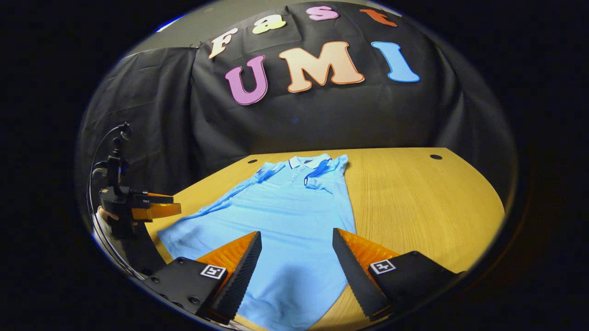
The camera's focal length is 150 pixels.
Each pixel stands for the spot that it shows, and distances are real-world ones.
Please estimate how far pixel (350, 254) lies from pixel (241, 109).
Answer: About 89.2 centimeters
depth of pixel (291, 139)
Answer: About 76.0 centimeters
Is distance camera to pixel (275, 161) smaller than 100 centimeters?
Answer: Yes
